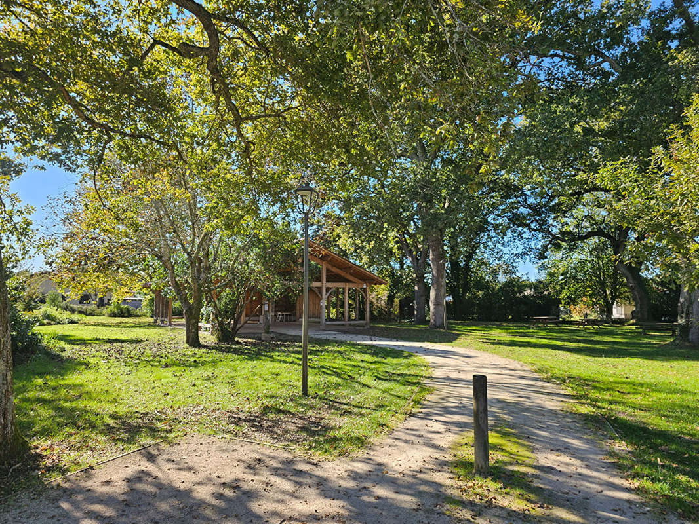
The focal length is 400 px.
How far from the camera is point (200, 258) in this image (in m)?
13.7

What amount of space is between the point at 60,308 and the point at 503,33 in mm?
34073

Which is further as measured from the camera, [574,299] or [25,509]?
[574,299]

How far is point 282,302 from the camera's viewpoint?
2762 centimetres

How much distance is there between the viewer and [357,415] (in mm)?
6055

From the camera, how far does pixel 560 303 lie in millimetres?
33844

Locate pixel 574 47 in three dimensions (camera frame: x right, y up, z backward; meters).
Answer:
(8.22, 7.84, -14.78)

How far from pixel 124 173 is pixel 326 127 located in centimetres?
711

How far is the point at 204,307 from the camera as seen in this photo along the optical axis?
14.9 metres

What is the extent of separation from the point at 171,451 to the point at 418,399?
12.8ft

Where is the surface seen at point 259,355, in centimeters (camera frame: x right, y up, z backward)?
(-263, -272, -1180)

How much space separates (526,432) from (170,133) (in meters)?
7.69

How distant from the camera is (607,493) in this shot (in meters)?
3.70

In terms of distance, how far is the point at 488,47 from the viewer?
4.69 m

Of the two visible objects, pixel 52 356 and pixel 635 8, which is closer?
pixel 52 356

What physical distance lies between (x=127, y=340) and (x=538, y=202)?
846 inches

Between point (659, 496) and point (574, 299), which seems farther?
point (574, 299)

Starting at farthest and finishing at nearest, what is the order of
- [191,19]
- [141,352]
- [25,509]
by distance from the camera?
[141,352] → [191,19] → [25,509]

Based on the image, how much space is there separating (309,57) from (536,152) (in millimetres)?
11048

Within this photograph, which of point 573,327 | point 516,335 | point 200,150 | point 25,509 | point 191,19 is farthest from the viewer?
point 573,327

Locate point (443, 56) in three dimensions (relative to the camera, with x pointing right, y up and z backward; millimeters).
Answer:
(1384, 3025, -5957)

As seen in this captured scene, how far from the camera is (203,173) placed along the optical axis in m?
9.38

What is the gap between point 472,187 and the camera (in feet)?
15.6
